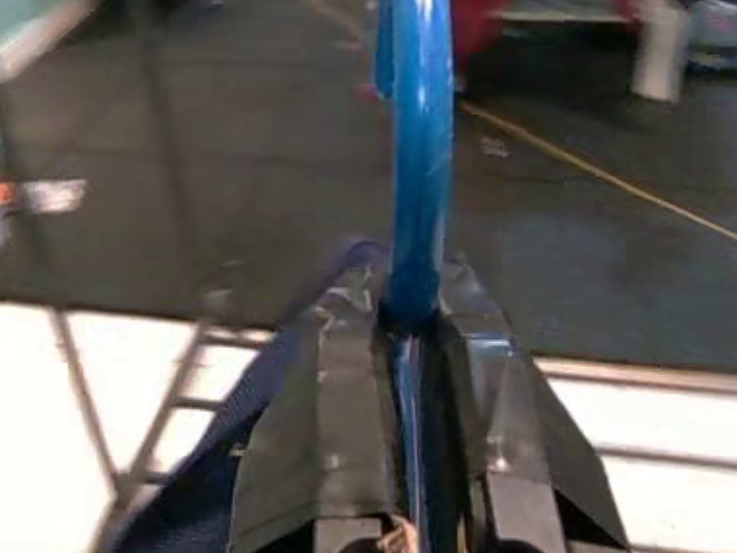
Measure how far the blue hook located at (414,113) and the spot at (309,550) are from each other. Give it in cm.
4.1

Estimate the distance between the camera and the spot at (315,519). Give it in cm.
6.6

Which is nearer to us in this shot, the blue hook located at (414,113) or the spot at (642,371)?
blue hook located at (414,113)

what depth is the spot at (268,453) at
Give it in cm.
7.6

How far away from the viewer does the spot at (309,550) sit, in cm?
6.7

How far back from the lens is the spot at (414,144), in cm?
7.6

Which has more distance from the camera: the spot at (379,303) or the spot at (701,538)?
spot at (701,538)

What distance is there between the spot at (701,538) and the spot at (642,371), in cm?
24.5

